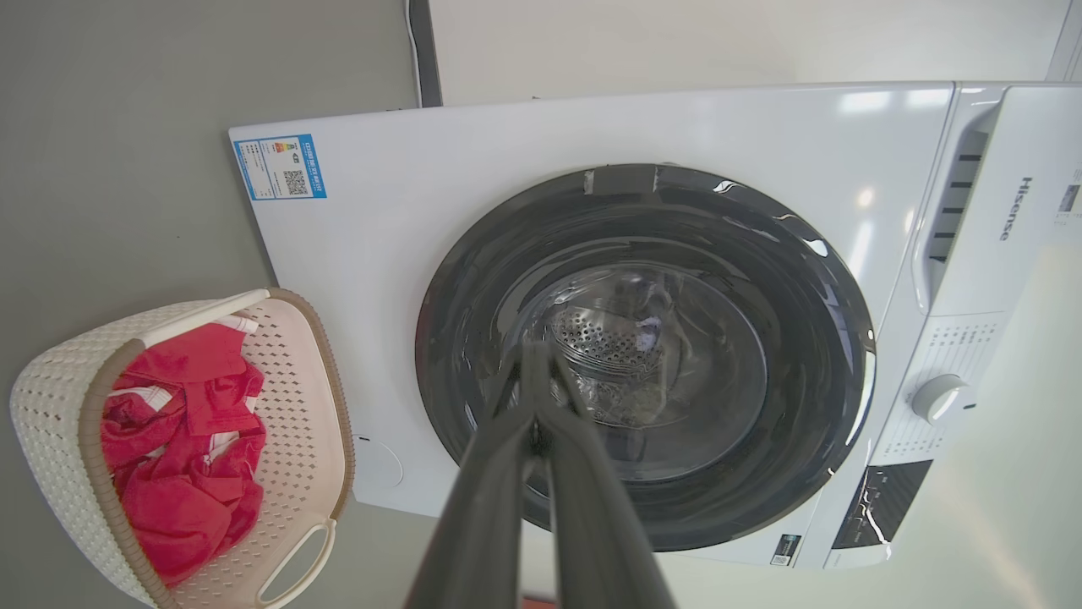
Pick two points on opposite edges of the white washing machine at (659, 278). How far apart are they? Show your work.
Physical size ≈ 49.1 cm
Endpoints: (655, 95), (667, 550)
Size in the image = √((667 - 655)² + (550 - 95)²) = 455 px
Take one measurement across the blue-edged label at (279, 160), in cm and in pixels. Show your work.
Physical size ≈ 6.2 cm
Endpoints: (277, 137), (283, 198)
Size in the image = √((283 - 277)² + (198 - 137)²) = 61 px
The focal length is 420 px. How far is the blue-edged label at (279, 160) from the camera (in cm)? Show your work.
Distance from the camera = focal length · physical size / size in the image = 420 · 6.2 / 61 = 42.7 cm
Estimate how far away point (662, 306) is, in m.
0.472
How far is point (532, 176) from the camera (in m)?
0.403
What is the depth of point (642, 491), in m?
0.520
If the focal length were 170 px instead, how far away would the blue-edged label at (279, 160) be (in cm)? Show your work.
Distance from the camera = focal length · physical size / size in the image = 170 · 6.2 / 61 = 17.3 cm
